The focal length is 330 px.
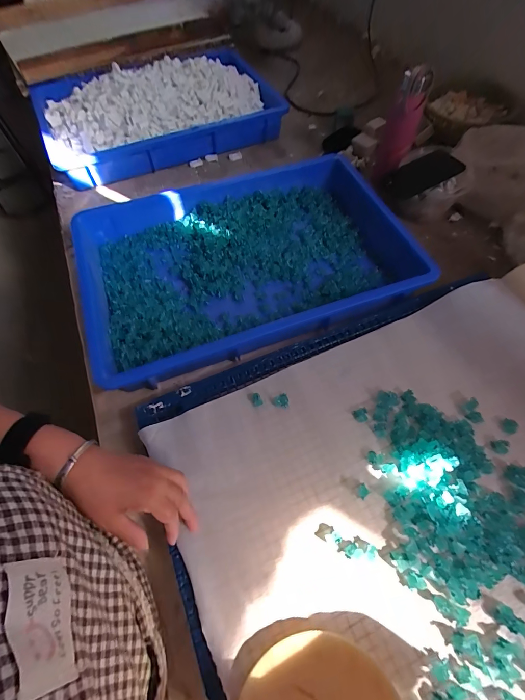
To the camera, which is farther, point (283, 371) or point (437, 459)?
point (283, 371)

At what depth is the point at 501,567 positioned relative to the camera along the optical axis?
0.365 m

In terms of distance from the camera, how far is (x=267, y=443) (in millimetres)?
438

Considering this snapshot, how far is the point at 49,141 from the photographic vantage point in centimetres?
81.0

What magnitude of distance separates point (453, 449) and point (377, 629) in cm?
22.2

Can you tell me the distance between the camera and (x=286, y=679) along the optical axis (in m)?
0.316

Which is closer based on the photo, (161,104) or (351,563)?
(351,563)

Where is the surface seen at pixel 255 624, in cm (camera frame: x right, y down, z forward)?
(-0.7, 28.8, 34.5)

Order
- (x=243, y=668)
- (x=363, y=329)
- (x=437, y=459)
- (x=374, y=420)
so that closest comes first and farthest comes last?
1. (x=243, y=668)
2. (x=437, y=459)
3. (x=374, y=420)
4. (x=363, y=329)

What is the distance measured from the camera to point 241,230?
0.671 meters

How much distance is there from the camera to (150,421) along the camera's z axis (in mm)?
448

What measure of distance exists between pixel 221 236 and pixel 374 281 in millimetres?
313

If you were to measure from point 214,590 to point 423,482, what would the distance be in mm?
273

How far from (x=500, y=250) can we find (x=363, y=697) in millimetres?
749

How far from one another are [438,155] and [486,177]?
10.8 centimetres

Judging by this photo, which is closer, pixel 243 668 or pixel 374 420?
pixel 243 668

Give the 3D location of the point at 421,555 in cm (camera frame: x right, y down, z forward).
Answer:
(18.0, 23.2, 37.2)

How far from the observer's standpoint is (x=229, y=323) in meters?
0.595

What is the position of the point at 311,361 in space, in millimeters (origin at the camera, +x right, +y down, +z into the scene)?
(72, 18, 485)

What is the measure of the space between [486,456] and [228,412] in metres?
0.340

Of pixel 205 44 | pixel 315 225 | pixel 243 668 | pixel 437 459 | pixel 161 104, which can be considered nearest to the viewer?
pixel 243 668

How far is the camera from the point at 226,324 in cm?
59.0

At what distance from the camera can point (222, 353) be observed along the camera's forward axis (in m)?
0.508
